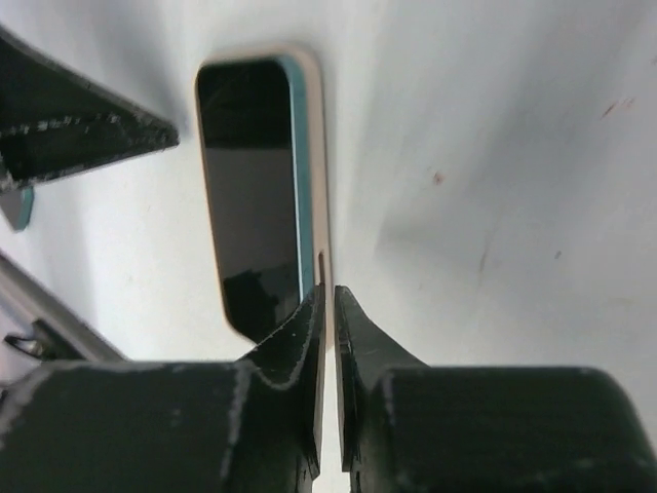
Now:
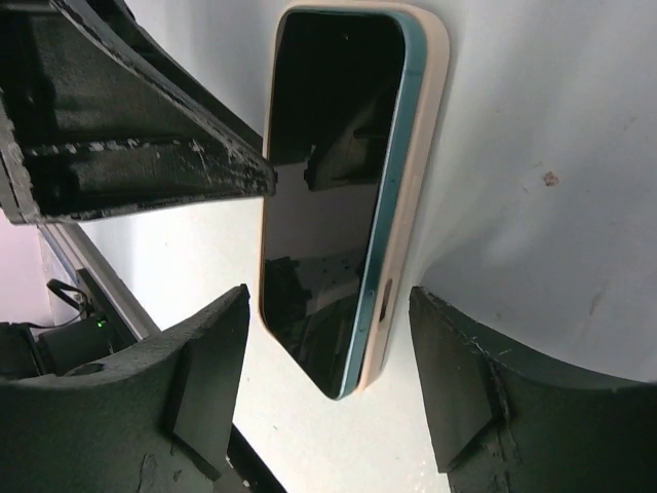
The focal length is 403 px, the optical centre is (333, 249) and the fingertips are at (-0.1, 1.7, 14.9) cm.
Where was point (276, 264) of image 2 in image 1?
[240, 275]
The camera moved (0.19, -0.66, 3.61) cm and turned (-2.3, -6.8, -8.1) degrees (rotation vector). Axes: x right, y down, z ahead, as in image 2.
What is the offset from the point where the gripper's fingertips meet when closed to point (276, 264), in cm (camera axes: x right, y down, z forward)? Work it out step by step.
In image 1: (240, 275)
Lens distortion: small
Corrected for the turn = (240, 275) rotated by (2.3, 6.8, 8.1) degrees = (288, 249)
Parallax in y = 249 - 264 = -15 px
Pixels from centre = 249 - 249 = 0 px
Depth = (focal length × move down - pixels from centre × move ahead) / parallax = (403 × (-0.66) - 0 × 3.61) / (-15) = (-265.98 - 0) / (-15) = -265.98 / (-15) = 17.7 cm
Right of the camera = (x - centre x) × depth / focal length = (276 - 333) × 17.7 / 403 = -2.5 cm
Down from the camera = (y - centre y) × depth / focal length = (264 - 249) × 17.7 / 403 = 0.7 cm
From the fingertips = (right, down, depth) - fingertips = (-2.5, 0.7, 17.7) - (-0.1, 1.7, 14.9) = (-2.4, -1.0, 2.8) cm
Between the fingers? no
